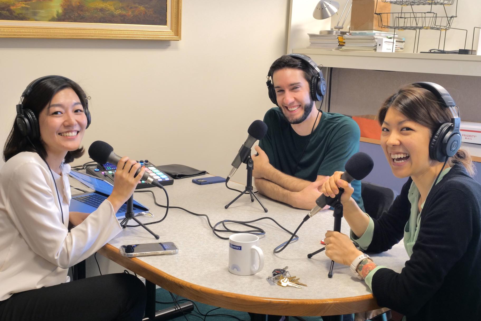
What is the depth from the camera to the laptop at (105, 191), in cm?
179.7
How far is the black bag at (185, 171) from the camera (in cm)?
226.2
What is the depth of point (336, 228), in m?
1.292
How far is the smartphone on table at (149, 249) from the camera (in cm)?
130.8
